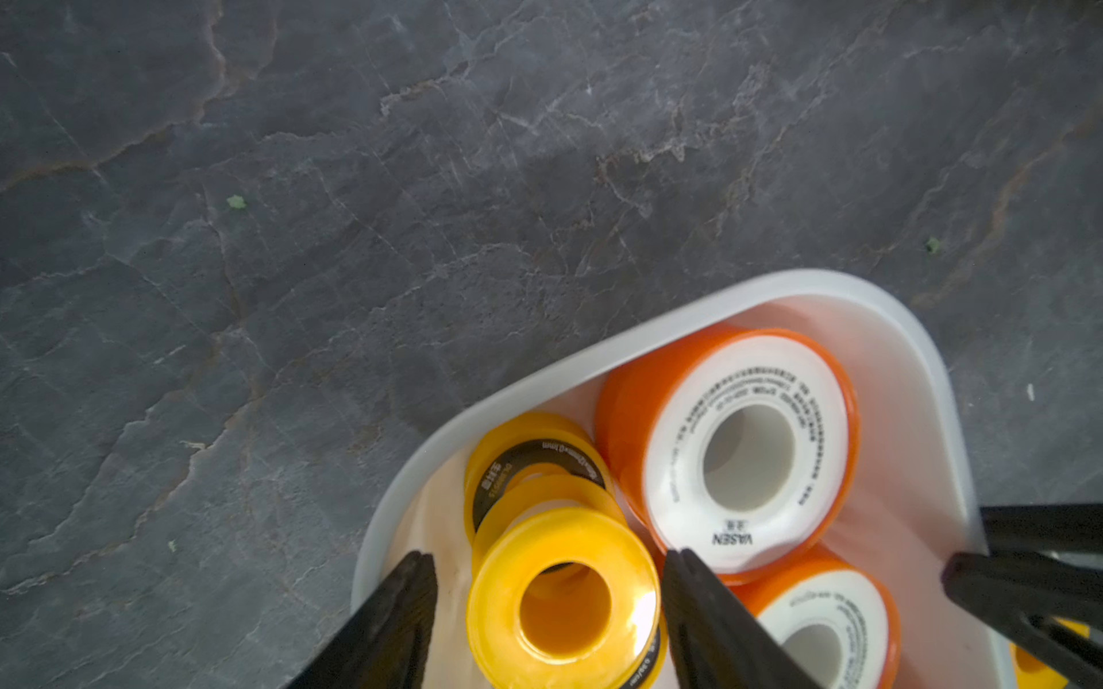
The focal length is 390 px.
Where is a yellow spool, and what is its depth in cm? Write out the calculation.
Location: (576, 635)
Opposite edges: (469, 597), (659, 597)
Apparent span = 659 - 469 = 190 px
True span: about 4.4 cm
Depth = focal length * true span / apparent span = 390 * 4.4 / 190 = 9.0 cm
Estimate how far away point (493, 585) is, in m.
0.084
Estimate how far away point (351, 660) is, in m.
0.061
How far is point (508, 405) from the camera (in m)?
0.086
